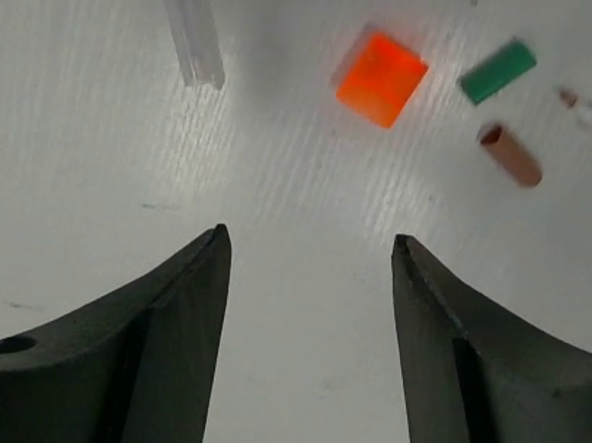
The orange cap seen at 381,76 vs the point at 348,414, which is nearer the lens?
The orange cap seen at 381,76 is closer.

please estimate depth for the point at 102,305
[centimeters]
Looks like 9.7 centimeters.

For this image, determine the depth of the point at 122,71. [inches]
9.1 inches or so.

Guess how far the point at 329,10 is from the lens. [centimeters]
It's 21.9 centimeters away.

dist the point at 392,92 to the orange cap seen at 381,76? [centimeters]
The distance is about 0.8 centimeters.

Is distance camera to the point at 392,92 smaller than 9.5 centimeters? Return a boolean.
False

